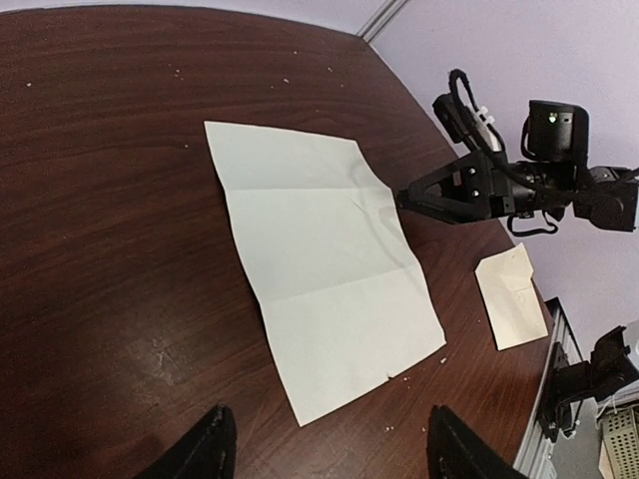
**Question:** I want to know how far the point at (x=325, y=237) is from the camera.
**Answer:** 290 millimeters

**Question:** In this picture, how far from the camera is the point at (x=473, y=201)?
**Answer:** 294 millimeters

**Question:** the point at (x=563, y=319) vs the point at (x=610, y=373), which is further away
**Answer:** the point at (x=563, y=319)

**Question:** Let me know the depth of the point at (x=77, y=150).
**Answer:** 187 millimeters

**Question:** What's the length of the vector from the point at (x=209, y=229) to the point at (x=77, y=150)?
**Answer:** 118 millimeters

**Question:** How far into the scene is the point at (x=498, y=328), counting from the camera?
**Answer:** 395 millimeters

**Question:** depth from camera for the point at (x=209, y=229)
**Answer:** 228 millimeters

